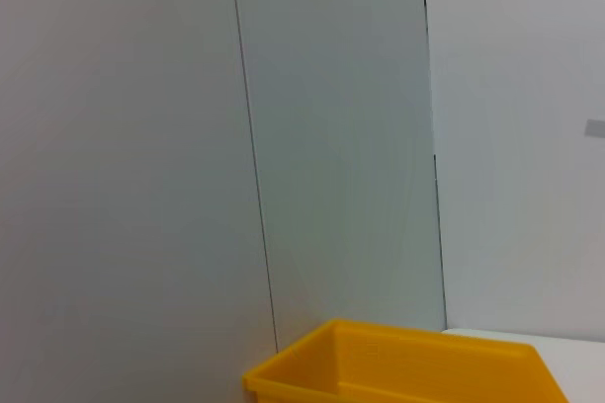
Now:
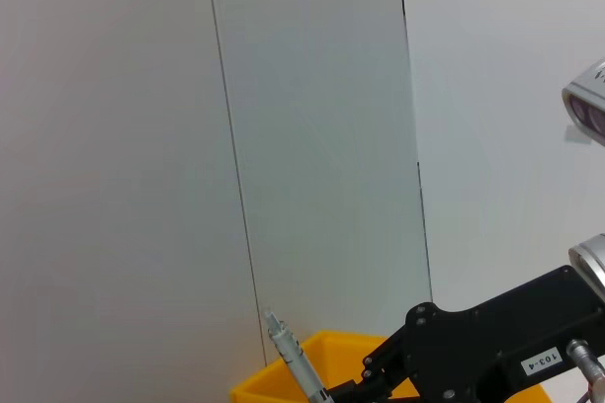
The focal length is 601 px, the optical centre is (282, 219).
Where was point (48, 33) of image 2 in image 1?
[70, 14]
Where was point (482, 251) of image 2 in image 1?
[496, 245]
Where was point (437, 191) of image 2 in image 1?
[452, 183]
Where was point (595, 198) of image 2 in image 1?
out of view
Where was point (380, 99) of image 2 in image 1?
[397, 89]
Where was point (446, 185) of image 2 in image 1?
[461, 177]
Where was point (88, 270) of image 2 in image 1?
[104, 251]
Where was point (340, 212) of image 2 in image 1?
[354, 202]
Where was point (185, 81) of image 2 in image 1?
[203, 66]
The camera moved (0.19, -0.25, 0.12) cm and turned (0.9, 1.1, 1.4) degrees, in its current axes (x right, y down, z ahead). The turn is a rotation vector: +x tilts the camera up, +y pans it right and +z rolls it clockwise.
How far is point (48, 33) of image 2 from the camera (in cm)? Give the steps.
In image 1: (70, 14)
Lens distortion: small
With the camera's turn undone = (70, 14) rotated by (-0.9, -1.1, -1.4) degrees = (53, 28)
Shift in x = 53 - 48 = 5 px, too small to triangulate
Depth ~ 33.7 cm
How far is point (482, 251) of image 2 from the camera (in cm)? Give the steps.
In image 1: (496, 245)
Lens distortion: small
With the camera's turn undone = (496, 245) rotated by (-0.9, -1.1, -1.4) degrees = (484, 249)
Shift in x = 484 - 482 = 2 px, too small to triangulate
Depth ~ 80.4 cm
